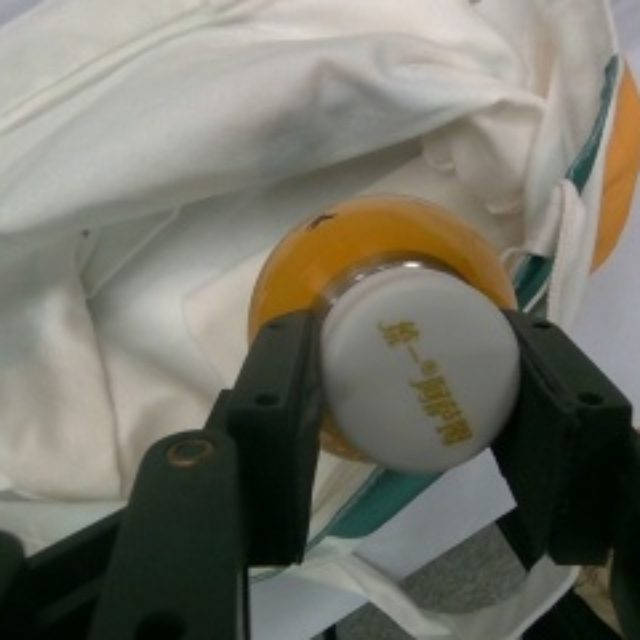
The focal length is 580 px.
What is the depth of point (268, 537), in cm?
7.8
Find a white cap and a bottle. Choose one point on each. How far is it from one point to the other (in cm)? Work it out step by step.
White cap: pixel (417, 337), depth ≈ 9.0 cm
Bottle: pixel (417, 414), depth ≈ 9.1 cm
Offset across the image ≈ 1.2 cm
Depth offset = 9.1 − 9.0 = 0.1 cm
Total distance = √(offset across the image² + depth offset²) = √(1.2² + 0.1²) = 1.2 cm
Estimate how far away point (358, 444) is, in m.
0.092
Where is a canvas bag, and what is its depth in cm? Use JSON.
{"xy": [57, 193], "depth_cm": 18.2}
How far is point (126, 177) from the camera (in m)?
0.183
